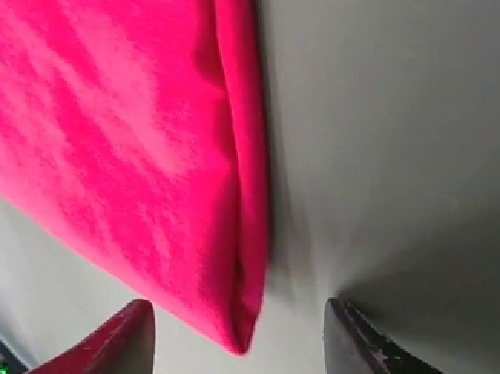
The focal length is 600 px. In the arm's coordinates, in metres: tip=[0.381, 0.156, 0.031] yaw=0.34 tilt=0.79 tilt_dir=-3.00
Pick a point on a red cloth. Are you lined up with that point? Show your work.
Red cloth: at (89, 68)
Going straight down, the gripper lands at: (260, 293)
Offset right in the image ≈ -0.058 m
Offset up in the image ≈ 0.042 m
Image right, in the arm's axes = (cos(yaw), sin(yaw)) = (cos(0.34), sin(0.34)) = (0.943, 0.333)
Image up, in the arm's axes = (-sin(yaw), cos(yaw)) = (-0.333, 0.943)
Move = offset right × image right + offset up × image up = -0.058 × (0.943, 0.333) + 0.042 × (-0.333, 0.943) = (-0.069, 0.020) m
Goal = tip + move = (0.381, 0.156) + (-0.069, 0.020) = (0.312, 0.176) m
Length of the move = √((-0.069)² + 0.020²) = 0.072 m
Lined up (within 0.02 m)? 0.072 ≥ 0.02, so no
